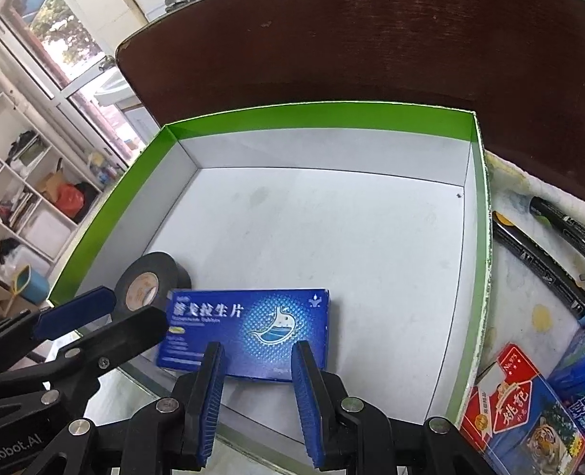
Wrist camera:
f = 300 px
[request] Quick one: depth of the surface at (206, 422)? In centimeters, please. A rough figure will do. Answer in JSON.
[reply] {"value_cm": 7}
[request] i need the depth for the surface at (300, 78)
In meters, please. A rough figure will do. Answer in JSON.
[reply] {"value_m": 0.21}
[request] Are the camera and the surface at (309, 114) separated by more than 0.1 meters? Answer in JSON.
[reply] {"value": true}
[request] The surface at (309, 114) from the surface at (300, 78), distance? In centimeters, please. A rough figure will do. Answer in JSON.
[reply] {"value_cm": 3}
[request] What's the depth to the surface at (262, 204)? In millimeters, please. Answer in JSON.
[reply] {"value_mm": 249}
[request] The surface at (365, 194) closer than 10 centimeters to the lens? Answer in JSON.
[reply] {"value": false}
